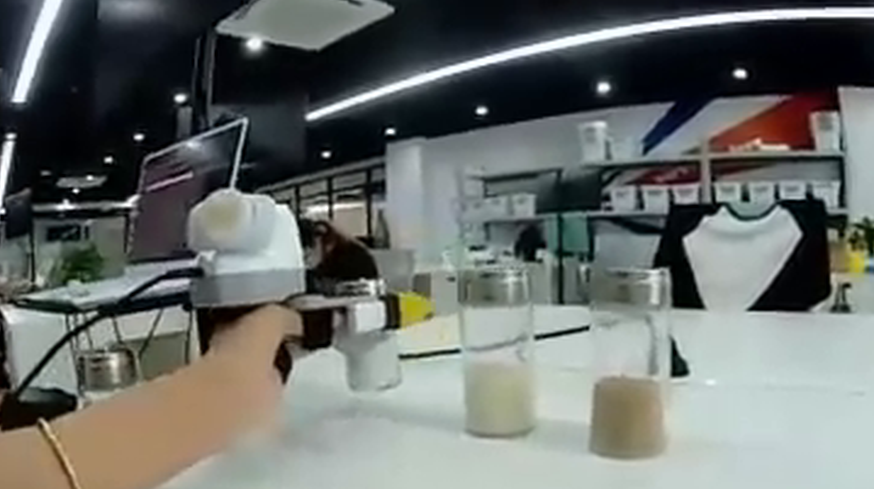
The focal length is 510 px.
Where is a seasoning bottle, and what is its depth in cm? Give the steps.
Pixel: (495, 293)
Endpoints: (493, 267), (502, 435)
Size in the image = sqrt((502 - 493)^2 + (435 - 267)^2) = 168 px
Physical size: about 12.2 cm
Depth = focal length * physical size / size in the image = 510 * 12.2 / 168 = 37.0 cm
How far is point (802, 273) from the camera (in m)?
0.979
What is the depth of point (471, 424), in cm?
38.2
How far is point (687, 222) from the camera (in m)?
1.252
